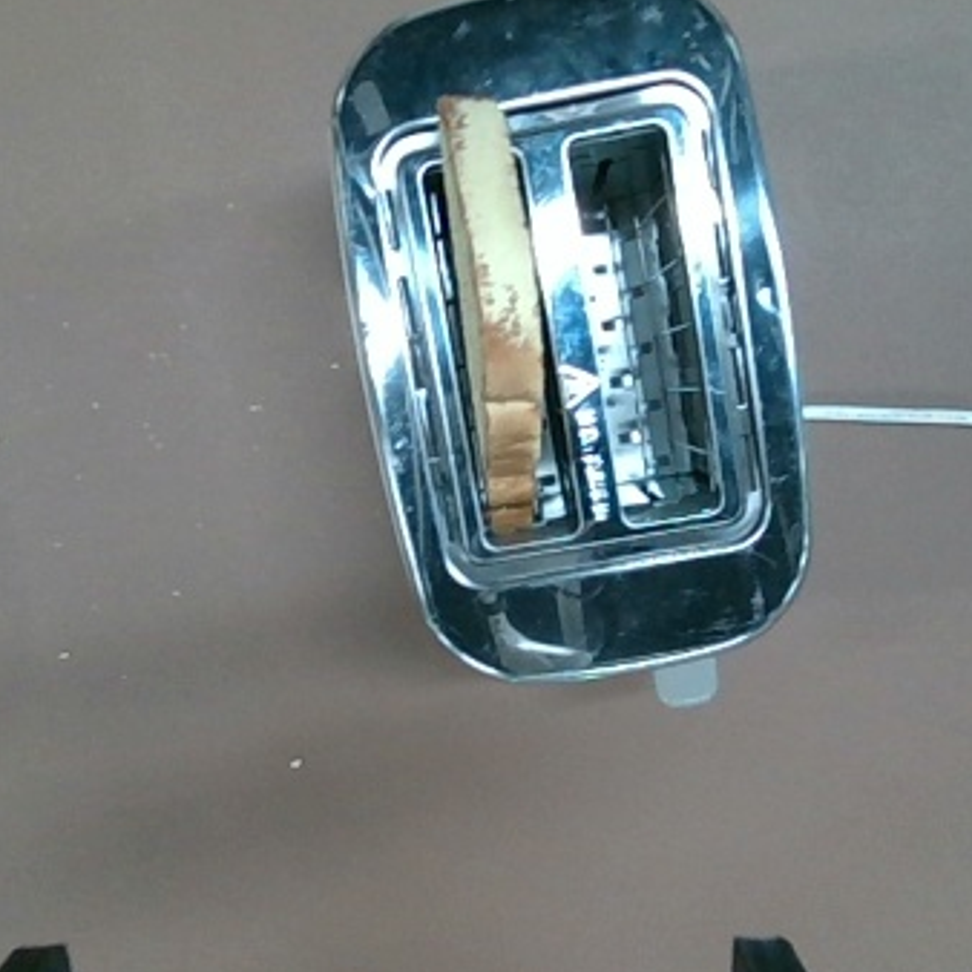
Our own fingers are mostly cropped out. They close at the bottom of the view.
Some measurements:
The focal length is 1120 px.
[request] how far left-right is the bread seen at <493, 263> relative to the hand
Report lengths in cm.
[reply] right: 1.7 cm
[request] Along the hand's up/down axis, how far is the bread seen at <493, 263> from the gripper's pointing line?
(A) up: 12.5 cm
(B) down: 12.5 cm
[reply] A
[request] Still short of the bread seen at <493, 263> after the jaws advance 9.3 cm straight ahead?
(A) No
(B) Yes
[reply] B
